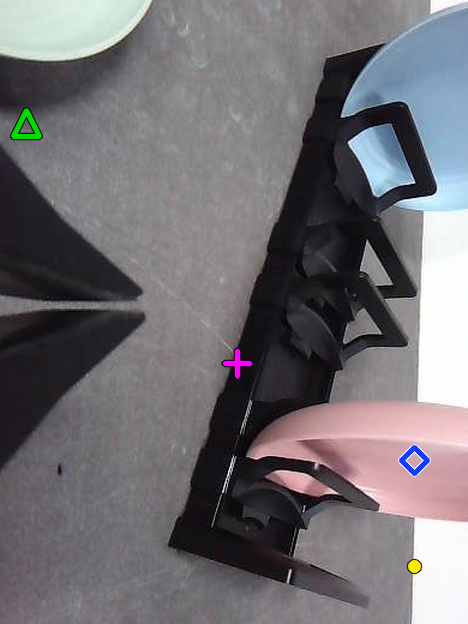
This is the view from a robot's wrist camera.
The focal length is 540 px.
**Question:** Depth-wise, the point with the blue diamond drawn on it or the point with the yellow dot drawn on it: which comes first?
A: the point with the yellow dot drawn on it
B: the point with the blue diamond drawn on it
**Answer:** B

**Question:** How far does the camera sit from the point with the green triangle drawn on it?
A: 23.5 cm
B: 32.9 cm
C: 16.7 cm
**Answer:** A

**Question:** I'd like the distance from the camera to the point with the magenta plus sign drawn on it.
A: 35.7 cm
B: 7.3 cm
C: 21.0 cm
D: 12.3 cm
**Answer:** A

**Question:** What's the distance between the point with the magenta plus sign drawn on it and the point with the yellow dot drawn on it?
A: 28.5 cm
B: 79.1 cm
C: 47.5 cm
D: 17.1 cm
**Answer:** C

